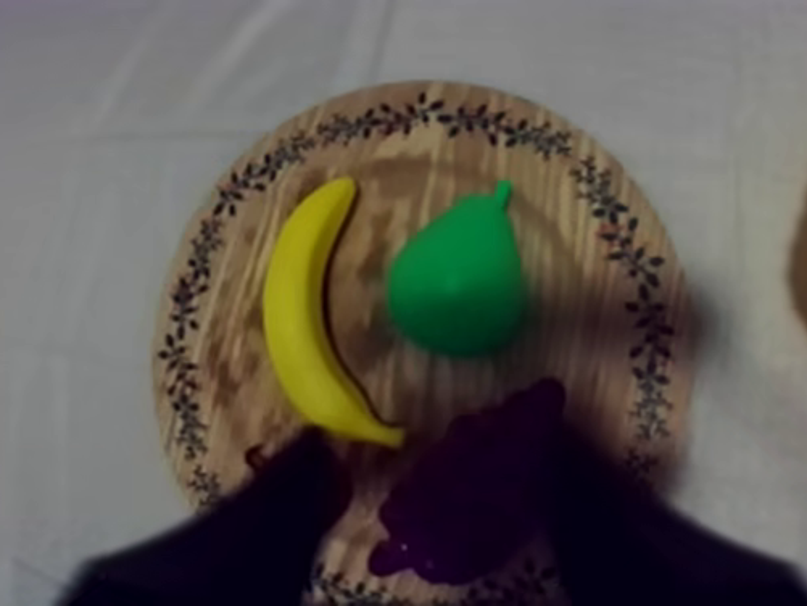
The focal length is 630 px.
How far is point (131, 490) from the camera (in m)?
0.35
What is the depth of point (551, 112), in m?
0.33
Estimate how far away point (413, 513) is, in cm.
27.0
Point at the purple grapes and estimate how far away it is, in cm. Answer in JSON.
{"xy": [474, 477], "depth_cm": 26.8}
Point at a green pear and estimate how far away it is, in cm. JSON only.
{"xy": [458, 290], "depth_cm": 28.6}
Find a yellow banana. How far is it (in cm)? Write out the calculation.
Position in the image: (306, 323)
Edges: (299, 205), (343, 436)
Span in the image = √((343 - 299)² + (436 - 205)²) = 235 px
True span ≈ 12.3 cm
Depth = focal length · true span / span in the image = 630 · 12.3 / 235 = 33.0 cm
